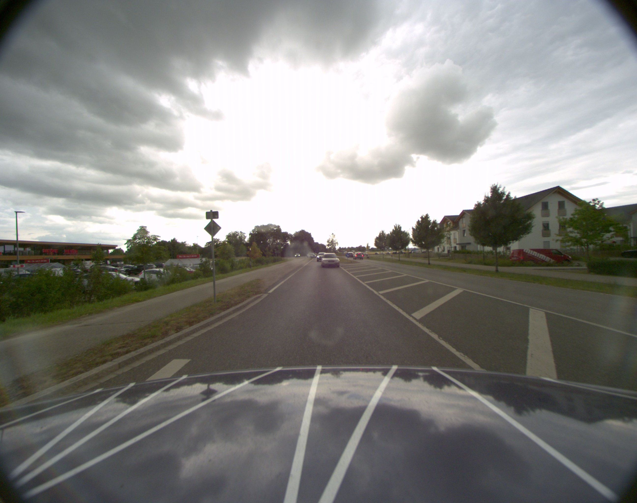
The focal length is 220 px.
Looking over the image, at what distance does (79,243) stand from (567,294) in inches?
3929

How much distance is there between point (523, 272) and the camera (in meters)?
18.8

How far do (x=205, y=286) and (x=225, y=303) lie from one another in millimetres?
6938

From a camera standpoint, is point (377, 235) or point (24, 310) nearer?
point (24, 310)

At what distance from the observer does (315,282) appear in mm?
12019

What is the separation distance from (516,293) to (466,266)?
20001 mm

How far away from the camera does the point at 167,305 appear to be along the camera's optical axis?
8438 mm

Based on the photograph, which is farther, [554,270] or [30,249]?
[30,249]

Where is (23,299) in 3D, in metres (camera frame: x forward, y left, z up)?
(8.13, 10.76, -1.64)

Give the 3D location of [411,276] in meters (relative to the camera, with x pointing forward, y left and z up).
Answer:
(14.09, -5.77, -1.44)

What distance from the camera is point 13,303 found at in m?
7.57

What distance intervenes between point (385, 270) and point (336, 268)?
500cm

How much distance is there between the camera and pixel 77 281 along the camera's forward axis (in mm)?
10192

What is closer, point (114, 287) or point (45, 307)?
point (45, 307)

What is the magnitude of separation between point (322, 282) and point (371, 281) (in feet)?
8.80

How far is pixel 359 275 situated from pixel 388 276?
6.08ft

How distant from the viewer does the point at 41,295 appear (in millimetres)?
8248

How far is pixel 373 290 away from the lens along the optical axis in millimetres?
9226

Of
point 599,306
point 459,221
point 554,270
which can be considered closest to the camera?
point 599,306

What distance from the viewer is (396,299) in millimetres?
7584

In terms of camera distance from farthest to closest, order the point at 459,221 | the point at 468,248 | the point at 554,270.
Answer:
the point at 459,221 > the point at 468,248 > the point at 554,270

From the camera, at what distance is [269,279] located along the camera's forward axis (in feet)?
47.4

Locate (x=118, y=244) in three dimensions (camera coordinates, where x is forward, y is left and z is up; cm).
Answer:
(7960, 7179, 329)
